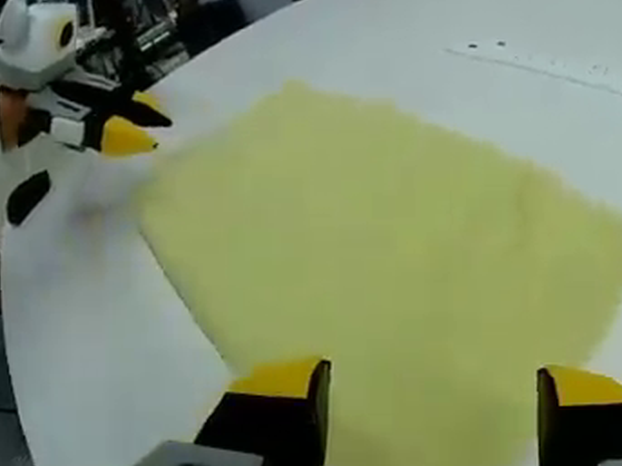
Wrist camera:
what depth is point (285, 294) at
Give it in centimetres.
22.0 centimetres.
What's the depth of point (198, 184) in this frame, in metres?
0.325 metres.
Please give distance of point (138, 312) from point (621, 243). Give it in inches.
12.4 inches.
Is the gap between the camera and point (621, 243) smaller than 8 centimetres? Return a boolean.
False
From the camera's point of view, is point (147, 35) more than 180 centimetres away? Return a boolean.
True
